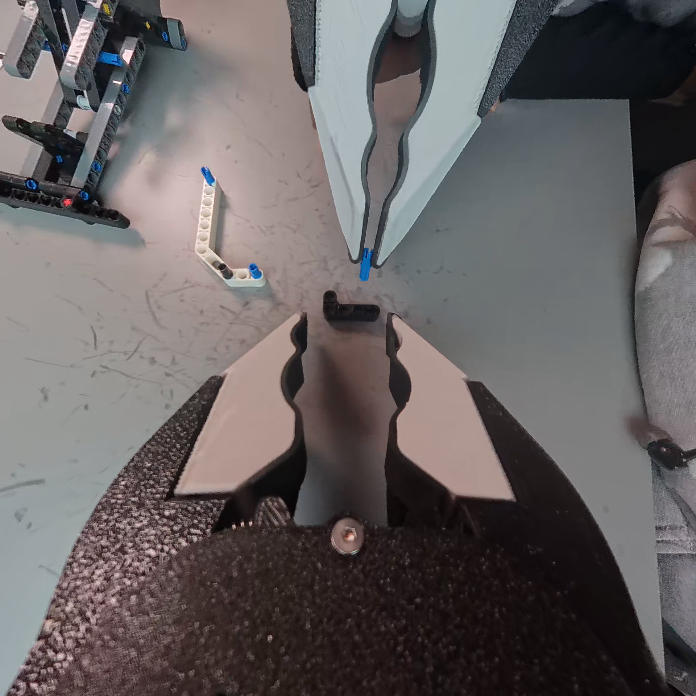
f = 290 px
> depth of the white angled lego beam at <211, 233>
17.0 centimetres
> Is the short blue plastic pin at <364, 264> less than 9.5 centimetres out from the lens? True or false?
False
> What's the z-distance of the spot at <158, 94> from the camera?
20.5 centimetres
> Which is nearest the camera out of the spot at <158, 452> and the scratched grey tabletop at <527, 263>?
The spot at <158, 452>
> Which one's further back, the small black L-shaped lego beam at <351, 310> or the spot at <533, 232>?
The spot at <533, 232>
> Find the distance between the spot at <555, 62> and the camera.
19.9 centimetres
